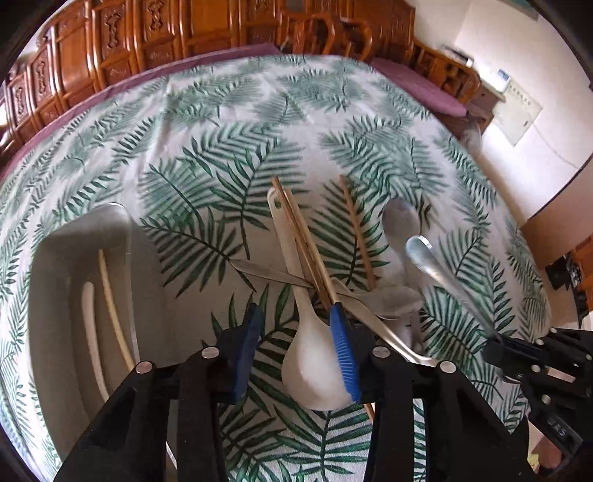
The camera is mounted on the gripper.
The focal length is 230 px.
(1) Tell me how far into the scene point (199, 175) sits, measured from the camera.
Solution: About 0.204m.
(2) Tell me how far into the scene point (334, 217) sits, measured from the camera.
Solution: About 0.200m.
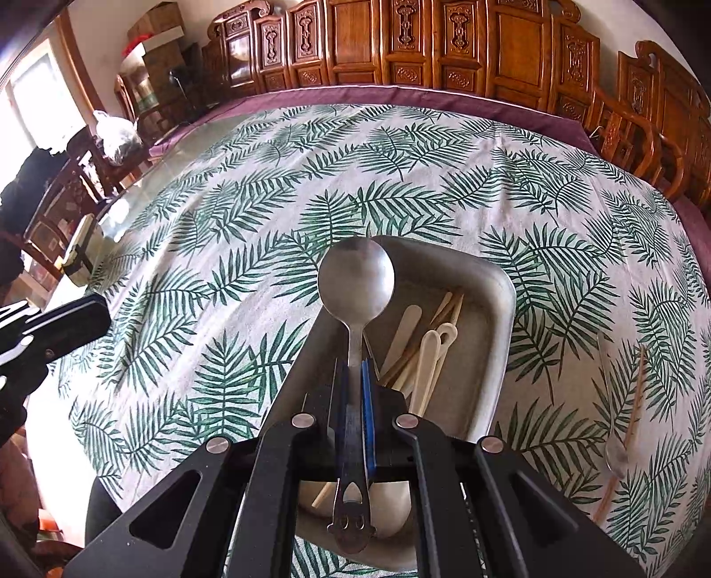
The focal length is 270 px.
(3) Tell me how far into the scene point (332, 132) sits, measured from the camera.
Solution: About 0.424m.
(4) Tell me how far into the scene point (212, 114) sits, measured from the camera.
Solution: About 1.075m.
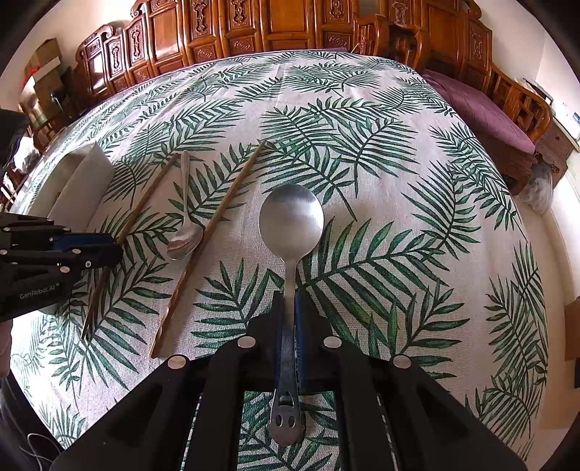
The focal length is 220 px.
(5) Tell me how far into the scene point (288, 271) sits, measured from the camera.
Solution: About 0.137m.
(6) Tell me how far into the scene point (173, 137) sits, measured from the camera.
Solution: About 0.233m.
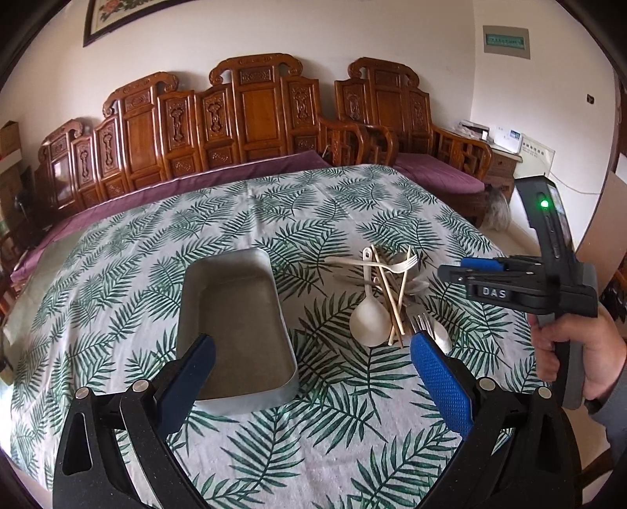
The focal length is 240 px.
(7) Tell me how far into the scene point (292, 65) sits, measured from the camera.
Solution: About 1.003m.
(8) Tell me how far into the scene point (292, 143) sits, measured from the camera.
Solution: About 1.233m.
